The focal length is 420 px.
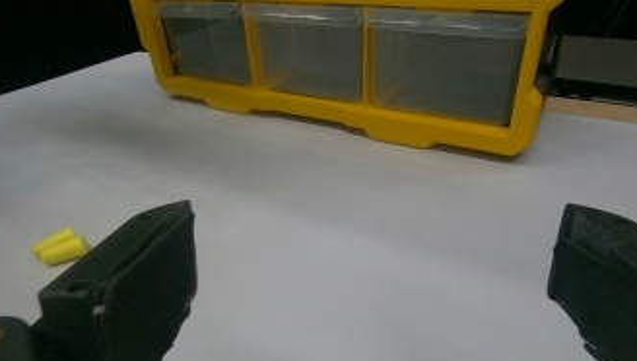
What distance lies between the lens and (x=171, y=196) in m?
0.315

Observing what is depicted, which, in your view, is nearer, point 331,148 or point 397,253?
point 397,253

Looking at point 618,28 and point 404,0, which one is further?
point 618,28

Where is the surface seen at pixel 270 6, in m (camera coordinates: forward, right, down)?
(0.370, -0.040, -0.149)

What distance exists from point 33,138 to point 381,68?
346mm

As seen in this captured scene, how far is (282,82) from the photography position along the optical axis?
409 millimetres

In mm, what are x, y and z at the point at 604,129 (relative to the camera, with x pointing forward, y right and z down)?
(361, 249, -45)

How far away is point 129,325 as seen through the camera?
67 millimetres

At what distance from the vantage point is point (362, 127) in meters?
0.369

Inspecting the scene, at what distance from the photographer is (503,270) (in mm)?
226

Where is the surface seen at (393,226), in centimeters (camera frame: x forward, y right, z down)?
(26.7, 4.8, 2.9)

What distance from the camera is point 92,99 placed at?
51.5 centimetres

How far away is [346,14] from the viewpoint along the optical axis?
0.334 m

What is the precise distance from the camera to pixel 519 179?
0.302 meters

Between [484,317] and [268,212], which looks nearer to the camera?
[484,317]

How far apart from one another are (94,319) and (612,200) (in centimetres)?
31.2

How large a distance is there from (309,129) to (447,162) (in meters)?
0.134

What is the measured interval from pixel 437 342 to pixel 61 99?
1.720 feet

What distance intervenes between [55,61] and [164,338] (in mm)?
1021

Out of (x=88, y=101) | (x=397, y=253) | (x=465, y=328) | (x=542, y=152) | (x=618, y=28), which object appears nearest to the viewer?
(x=465, y=328)

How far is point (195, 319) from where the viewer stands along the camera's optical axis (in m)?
0.213

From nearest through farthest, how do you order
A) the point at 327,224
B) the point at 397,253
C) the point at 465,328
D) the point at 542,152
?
the point at 465,328 → the point at 397,253 → the point at 327,224 → the point at 542,152
